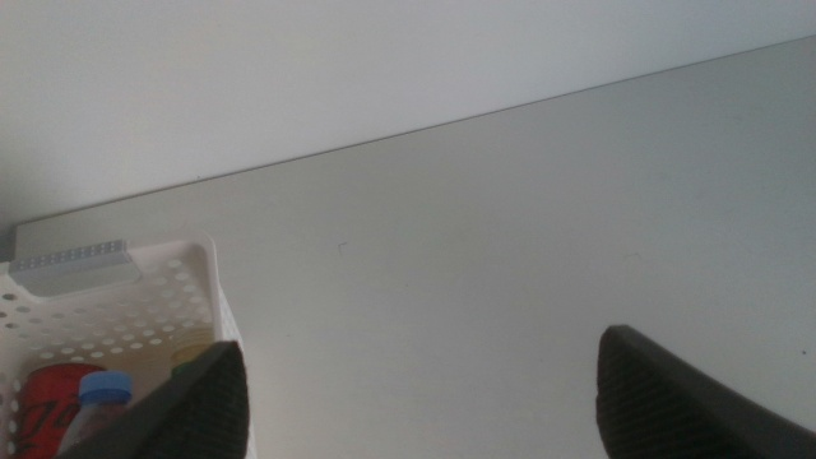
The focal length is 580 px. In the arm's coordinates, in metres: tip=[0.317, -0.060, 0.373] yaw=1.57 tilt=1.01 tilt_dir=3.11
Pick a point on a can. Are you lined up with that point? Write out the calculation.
Can: at (46, 402)
Going straight down, the gripper lands: below the picture
Error right in the picture ≈ -0.251 m
Error up in the picture ≈ 0.108 m
Picture right, in the arm's axes = (cos(yaw), sin(yaw)) = (cos(1.57), sin(1.57)) = (0.001, 1.000)
Picture up, in the arm's axes = (-sin(yaw), cos(yaw)) = (-1.000, 0.001)
Move = error right × picture right + error up × picture up = -0.251 × (0.001, 1.000) + 0.108 × (-1.000, 0.001) = (-0.108, -0.251) m
Goal = tip + move = (0.317, -0.060) + (-0.108, -0.251) = (0.209, -0.311) m
Distance to move = √((-0.108)² + (-0.251)²) = 0.273 m
Lined up (within 0.02 m)? 0.273 ≥ 0.02, so no
